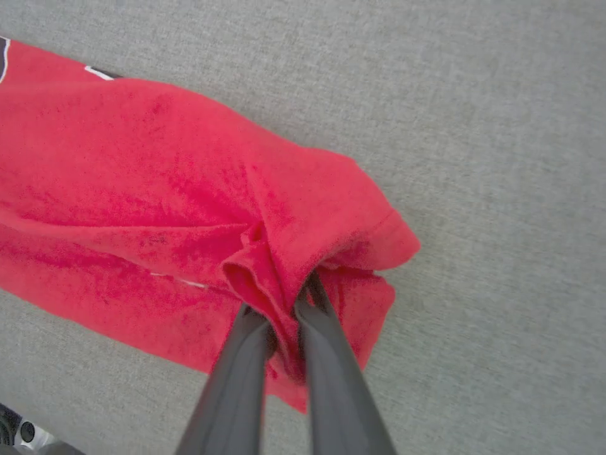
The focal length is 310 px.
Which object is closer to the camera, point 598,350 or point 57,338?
point 598,350

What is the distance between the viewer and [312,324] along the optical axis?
0.074 m

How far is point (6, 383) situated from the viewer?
0.570 feet

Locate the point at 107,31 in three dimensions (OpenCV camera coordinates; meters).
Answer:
(-0.108, -0.108, 0.162)

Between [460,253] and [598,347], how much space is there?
0.072m

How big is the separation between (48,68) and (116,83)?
0.051 meters

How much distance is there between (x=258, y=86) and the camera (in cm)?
15.3

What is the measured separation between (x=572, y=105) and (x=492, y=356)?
0.396 ft

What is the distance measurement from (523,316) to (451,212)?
0.055 m

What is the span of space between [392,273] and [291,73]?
0.354ft

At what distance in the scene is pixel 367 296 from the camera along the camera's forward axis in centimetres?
13.2

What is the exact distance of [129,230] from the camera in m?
0.144

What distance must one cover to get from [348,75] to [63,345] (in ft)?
0.684

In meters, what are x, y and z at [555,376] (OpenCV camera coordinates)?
(0.110, 0.065, 0.137)

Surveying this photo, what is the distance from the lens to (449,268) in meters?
0.142

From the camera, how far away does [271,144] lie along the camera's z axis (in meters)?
0.134

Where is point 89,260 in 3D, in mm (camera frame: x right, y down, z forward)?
(-110, 17, 154)

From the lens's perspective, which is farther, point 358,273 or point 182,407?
point 182,407

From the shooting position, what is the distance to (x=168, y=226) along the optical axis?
0.145 m

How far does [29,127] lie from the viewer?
15.1 cm
